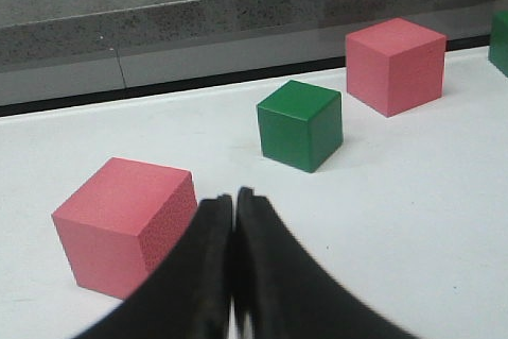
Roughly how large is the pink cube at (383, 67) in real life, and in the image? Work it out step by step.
Real span ≈ 8.1 cm
Edges: (347, 67), (443, 67)
Apparent span = 443 − 347 = 96 px
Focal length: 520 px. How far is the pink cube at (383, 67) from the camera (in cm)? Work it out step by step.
Depth = focal length × real span ÷ apparent span = 520 × 8.1 ÷ 96 = 43.9 cm
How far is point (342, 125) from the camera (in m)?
0.418
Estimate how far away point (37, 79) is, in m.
0.537
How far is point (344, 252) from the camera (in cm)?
32.8
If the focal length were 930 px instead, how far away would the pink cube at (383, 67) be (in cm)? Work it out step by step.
Depth = focal length × real span ÷ apparent span = 930 × 8.1 ÷ 96 = 78.5 cm
